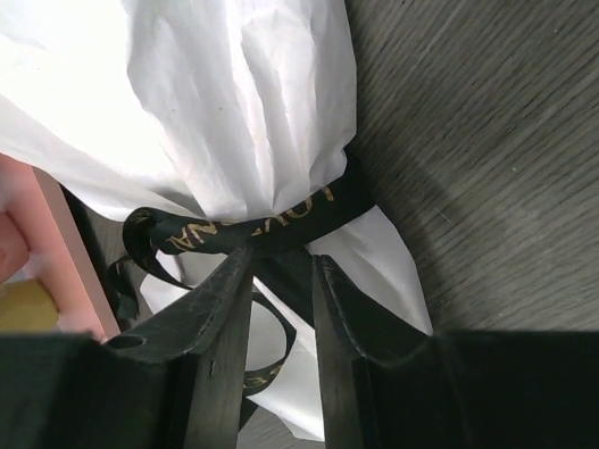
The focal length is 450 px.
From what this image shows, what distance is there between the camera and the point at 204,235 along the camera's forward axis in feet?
0.511

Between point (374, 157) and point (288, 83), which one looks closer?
point (288, 83)

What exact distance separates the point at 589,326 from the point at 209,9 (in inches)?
6.29

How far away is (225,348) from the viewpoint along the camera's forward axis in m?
0.091

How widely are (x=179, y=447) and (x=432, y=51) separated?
127 mm

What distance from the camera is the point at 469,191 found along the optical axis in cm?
15.3

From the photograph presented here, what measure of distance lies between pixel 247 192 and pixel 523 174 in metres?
0.089

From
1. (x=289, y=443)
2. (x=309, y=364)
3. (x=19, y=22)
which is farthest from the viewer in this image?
(x=289, y=443)

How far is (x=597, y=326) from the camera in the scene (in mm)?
149

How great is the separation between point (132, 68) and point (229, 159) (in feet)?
0.132

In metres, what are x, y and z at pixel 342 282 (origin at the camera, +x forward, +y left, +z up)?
(0.112, -0.011, -0.014)

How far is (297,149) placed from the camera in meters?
0.145

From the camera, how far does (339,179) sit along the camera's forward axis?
0.154 m

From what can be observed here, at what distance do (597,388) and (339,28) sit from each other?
12.7 centimetres

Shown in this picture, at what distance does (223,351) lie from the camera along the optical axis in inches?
3.45

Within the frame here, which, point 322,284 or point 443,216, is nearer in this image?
point 322,284

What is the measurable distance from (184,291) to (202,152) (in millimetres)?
85

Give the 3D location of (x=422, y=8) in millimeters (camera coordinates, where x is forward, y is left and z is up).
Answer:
(133, -37, 66)

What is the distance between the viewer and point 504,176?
14.3cm

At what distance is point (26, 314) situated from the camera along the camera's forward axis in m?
0.465

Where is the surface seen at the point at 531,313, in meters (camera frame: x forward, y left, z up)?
(0.162, -0.083, -0.032)

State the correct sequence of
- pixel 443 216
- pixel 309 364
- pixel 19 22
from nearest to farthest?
pixel 19 22 → pixel 443 216 → pixel 309 364

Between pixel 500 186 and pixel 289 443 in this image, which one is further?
pixel 289 443
